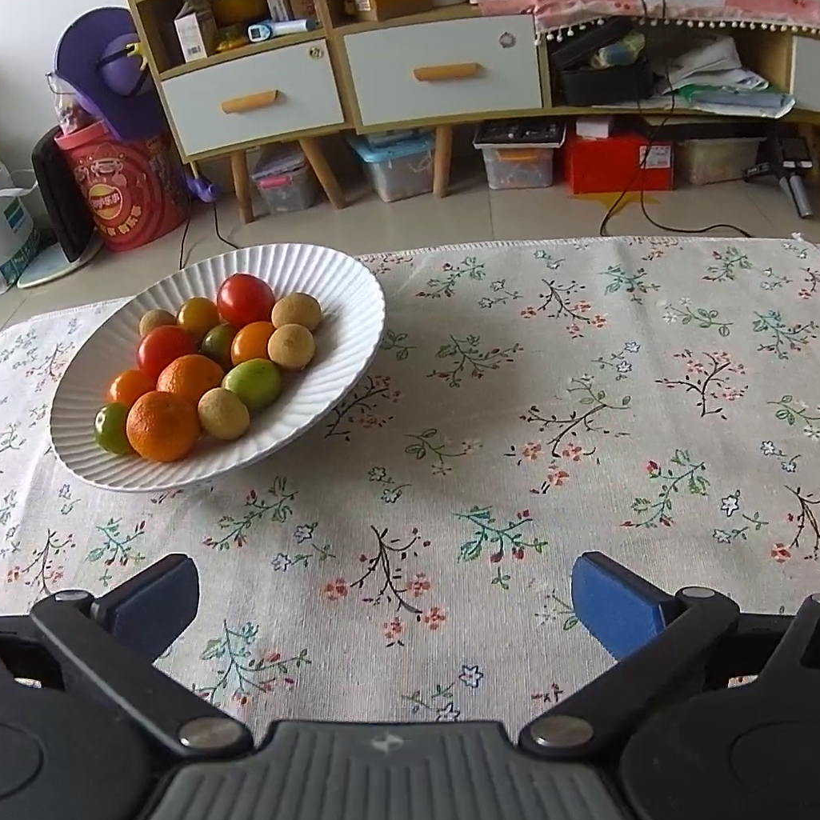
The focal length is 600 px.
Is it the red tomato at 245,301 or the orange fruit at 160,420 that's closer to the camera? the orange fruit
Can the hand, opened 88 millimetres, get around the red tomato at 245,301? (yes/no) yes
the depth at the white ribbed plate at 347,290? 0.340 metres
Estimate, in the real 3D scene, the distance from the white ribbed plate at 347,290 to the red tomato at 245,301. 0.061 metres
